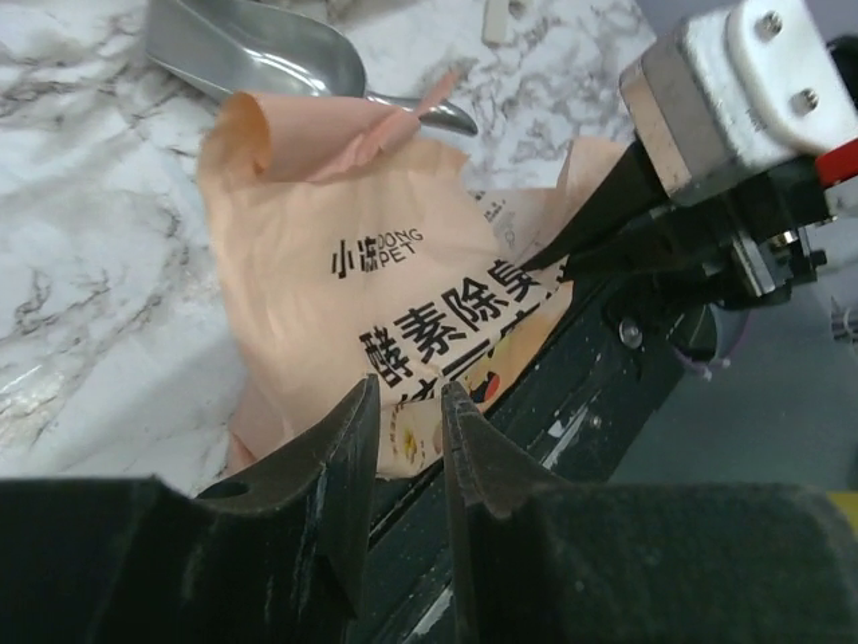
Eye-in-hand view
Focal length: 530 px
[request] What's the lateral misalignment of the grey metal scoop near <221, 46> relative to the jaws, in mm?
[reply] 135 millimetres left
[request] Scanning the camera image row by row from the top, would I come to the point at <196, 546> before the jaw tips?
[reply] no
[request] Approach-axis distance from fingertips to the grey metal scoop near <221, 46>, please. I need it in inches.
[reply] about 11 inches
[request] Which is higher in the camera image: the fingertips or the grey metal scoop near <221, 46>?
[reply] the grey metal scoop near <221, 46>
